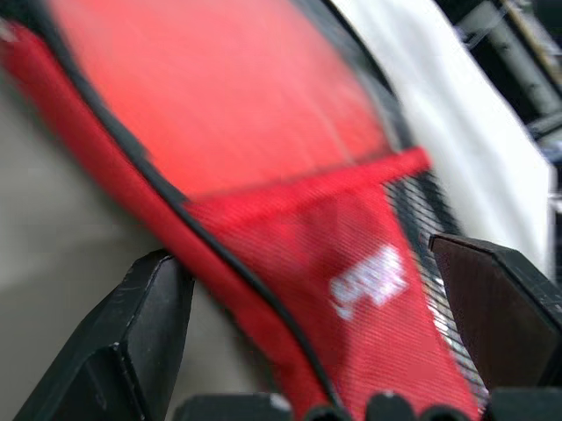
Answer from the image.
Query: How far apart, point to point, are point (84, 200) and point (347, 267)? Give it in mm.
Result: roughly 80mm
Query: Ranking point (84, 200) and point (381, 85) by distance from the camera, which comes out farther?
Result: point (381, 85)
Query: From the camera, how far is point (362, 234)? Give it in mm.
Result: roughly 125mm
Query: Checking: how far is point (320, 139) from my camera right now? Give it in mm.
Result: roughly 145mm
Query: distance camera point (170, 294)
Give it in mm.
Result: roughly 77mm
Query: How much distance separates the camera from point (347, 267)? Give it in mm.
Result: roughly 115mm
Query: Report the depth value at point (68, 167). Give it in mm.
Result: roughly 88mm
